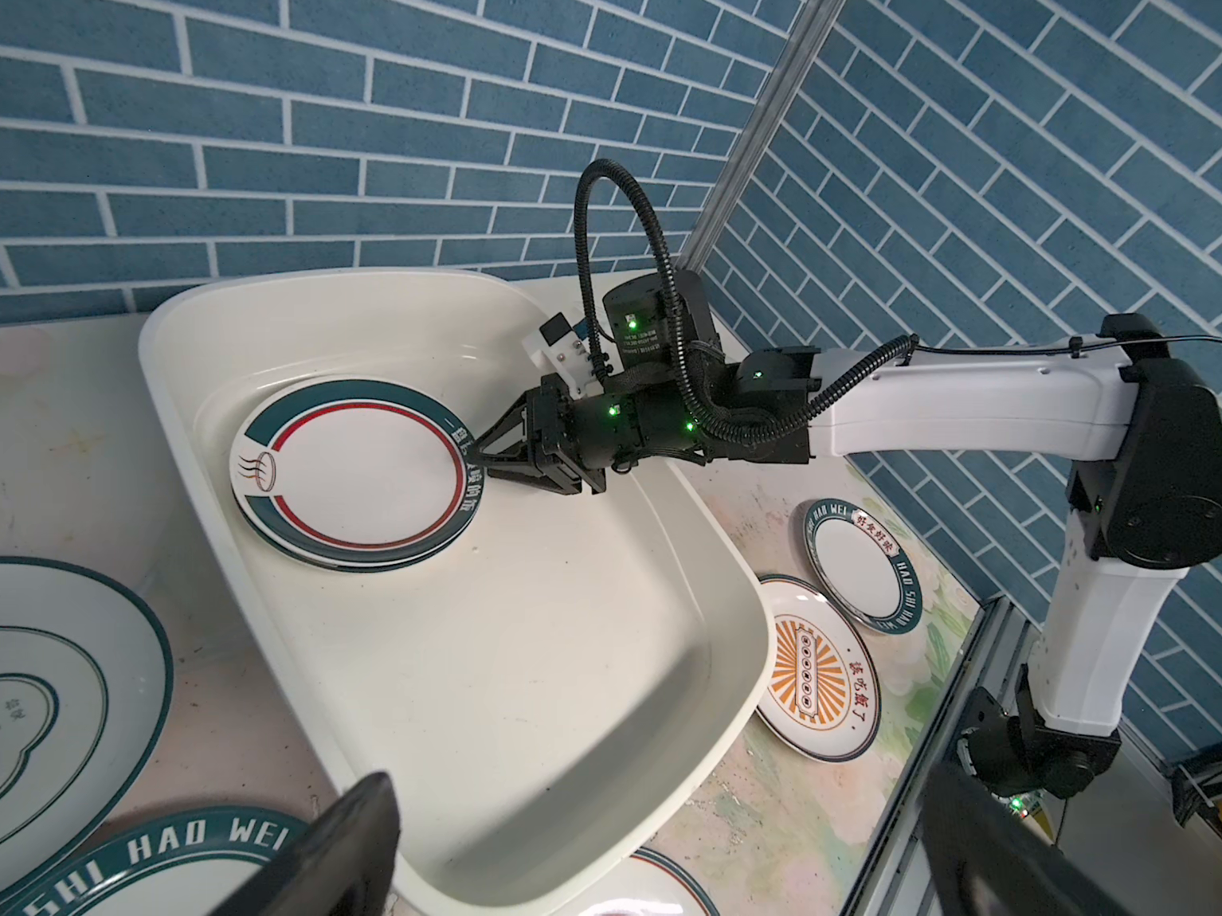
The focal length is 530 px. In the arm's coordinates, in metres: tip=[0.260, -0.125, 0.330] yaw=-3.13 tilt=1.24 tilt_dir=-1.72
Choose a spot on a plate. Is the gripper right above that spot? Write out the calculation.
Plate: pixel (43, 668)
Where the gripper would land: below the picture
Gap right in the picture ~ -0.235 m
Gap up in the picture ~ 0.112 m
Picture right, in the arm's axes = (cos(yaw), sin(yaw)) = (cos(-3.13), sin(-3.13)) = (-1.000, -0.012)
Picture up, in the arm's axes = (-sin(yaw), cos(yaw)) = (0.012, -1.000)
Move = gap right * picture right + gap up * picture up = -0.235 * (-1.000, -0.012) + 0.112 * (0.012, -1.000) = (0.236, -0.109) m
Target = tip + move = (0.260, -0.125) + (0.236, -0.109) = (0.496, -0.234) m
Length of the move = sqrt(0.236**2 + (-0.109)**2) = 0.260 m
Lined up (within 0.02 m)? 0.260 >= 0.02, so no
